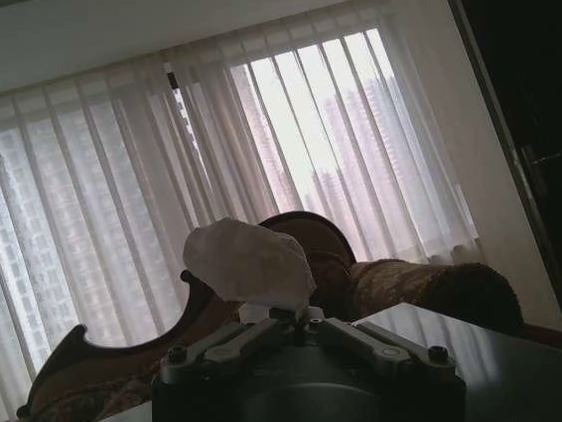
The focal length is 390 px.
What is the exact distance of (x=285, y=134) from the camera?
2636mm

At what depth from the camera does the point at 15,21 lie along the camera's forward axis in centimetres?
168.0

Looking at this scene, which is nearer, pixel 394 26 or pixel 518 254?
pixel 518 254

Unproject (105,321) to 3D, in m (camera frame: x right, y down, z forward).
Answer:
(-1.066, 0.671, 2.314)

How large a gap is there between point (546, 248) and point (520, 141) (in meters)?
0.502

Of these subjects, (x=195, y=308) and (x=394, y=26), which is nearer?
(x=195, y=308)

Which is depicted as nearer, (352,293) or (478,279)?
(478,279)

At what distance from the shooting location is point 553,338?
1909 millimetres

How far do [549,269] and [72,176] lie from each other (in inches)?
103.80

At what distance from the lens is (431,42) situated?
2.073 meters

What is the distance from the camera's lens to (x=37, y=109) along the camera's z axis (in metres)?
2.383

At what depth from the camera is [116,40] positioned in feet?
6.935

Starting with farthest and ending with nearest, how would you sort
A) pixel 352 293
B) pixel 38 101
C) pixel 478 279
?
pixel 38 101 > pixel 352 293 > pixel 478 279

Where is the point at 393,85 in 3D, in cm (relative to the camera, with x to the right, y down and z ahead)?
(80.0, -88.7, 279.2)

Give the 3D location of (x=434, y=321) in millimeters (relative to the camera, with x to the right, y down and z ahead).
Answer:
(234, 168, 588)

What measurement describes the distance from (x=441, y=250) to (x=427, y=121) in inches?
36.26

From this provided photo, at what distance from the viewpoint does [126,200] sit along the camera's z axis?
94.94 inches

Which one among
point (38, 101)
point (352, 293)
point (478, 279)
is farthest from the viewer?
point (38, 101)

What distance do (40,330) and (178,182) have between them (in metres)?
1.208

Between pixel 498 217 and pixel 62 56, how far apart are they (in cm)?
246.8

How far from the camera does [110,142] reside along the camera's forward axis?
2.434m

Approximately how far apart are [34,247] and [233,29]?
1816mm

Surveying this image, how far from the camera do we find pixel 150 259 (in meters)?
2.394
